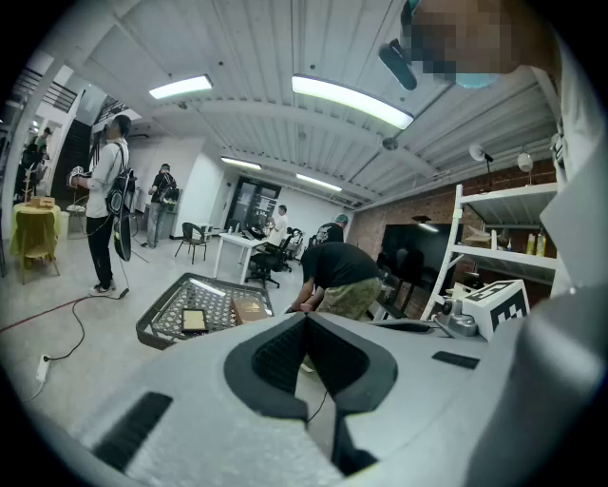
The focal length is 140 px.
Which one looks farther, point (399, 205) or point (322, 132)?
point (399, 205)

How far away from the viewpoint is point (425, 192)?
6.701 ft

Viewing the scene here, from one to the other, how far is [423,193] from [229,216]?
5544 mm

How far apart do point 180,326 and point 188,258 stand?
2659 mm

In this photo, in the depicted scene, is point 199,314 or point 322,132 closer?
point 199,314

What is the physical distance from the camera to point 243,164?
338.1 centimetres

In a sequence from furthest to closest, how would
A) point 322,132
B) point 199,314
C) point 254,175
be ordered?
point 254,175, point 322,132, point 199,314

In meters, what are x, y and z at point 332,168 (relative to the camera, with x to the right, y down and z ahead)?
(0.694, -1.880, 3.363)

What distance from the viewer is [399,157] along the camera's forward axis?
1766 millimetres

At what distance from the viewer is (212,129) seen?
2.54 metres

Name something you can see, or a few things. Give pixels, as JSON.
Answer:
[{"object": "mesh table", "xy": [166, 324]}]

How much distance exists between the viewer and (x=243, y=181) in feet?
15.37

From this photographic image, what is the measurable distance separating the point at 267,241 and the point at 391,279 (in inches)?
96.63

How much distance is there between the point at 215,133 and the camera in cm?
270.6

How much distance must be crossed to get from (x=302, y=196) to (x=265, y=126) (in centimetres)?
262.4

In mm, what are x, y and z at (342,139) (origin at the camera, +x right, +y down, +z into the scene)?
(659, -1806, 2139)

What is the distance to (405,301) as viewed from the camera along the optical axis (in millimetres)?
1528

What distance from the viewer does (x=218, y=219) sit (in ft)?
16.22
